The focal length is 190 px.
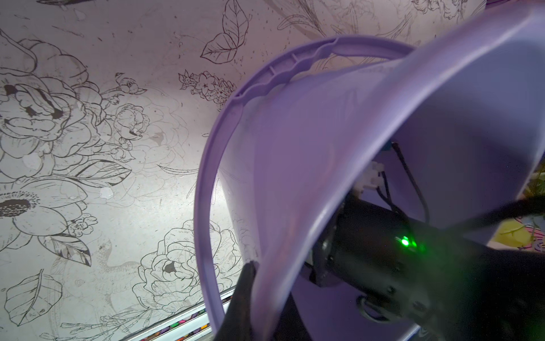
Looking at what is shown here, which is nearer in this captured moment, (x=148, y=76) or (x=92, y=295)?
(x=148, y=76)

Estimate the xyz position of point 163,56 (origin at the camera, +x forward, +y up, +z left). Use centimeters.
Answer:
(18.6, 10.0, 9.7)

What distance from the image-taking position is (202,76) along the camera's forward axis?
0.205m

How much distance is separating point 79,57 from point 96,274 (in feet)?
0.669

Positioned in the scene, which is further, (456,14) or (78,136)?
(456,14)

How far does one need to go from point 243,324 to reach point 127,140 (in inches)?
7.71

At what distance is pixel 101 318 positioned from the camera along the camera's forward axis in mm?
223

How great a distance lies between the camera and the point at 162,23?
17.9 cm

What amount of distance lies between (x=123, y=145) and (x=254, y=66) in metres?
0.160

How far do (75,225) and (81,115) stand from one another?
4.02 inches

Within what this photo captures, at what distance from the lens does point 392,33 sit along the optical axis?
1.006 feet

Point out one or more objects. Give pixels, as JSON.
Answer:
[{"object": "bucket wall", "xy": [309, 162]}]

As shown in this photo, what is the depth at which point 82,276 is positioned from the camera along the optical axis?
0.203m

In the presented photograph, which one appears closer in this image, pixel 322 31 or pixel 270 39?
pixel 270 39

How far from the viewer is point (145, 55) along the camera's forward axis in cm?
17.9

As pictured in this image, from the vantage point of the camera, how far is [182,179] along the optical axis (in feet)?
0.730

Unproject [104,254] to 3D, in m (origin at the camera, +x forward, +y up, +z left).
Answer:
(0.207, -0.089, 0.173)

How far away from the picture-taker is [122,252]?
0.215 meters
